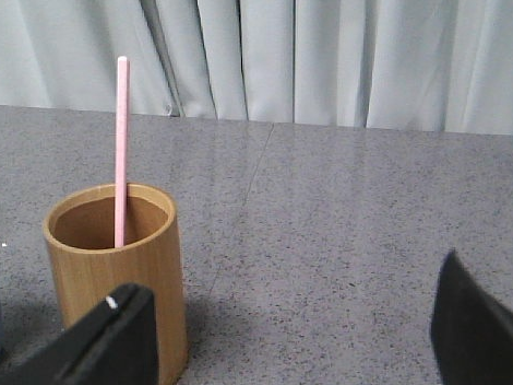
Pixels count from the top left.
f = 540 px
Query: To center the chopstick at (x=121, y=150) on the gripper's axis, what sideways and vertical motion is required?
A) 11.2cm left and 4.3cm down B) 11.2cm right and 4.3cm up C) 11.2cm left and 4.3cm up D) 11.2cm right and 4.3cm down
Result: A
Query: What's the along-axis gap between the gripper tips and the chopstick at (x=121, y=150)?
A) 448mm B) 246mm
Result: B
